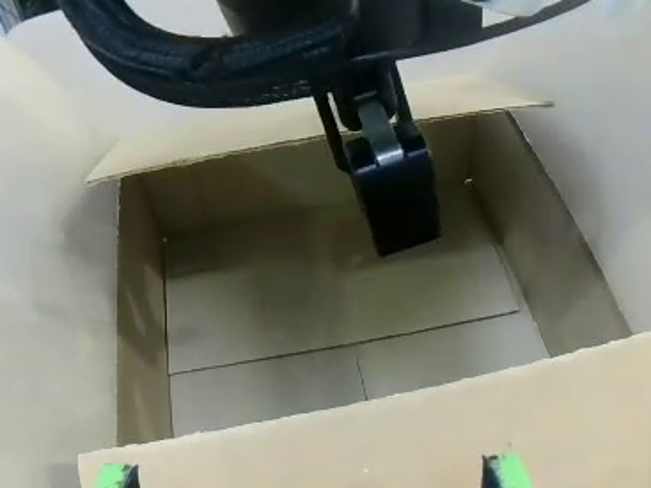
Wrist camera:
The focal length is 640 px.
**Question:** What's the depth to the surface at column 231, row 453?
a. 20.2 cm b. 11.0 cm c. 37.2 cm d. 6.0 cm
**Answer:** a.

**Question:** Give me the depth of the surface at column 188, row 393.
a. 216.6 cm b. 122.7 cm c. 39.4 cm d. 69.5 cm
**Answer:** c.

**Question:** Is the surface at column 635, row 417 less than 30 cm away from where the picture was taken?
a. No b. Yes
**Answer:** b.

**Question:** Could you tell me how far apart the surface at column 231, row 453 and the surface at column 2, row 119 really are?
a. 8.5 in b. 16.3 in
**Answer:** a.

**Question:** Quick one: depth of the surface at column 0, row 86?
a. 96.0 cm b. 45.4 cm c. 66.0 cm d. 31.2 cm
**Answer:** d.

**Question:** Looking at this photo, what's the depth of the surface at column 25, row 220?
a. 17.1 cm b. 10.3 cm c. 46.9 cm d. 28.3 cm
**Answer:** d.

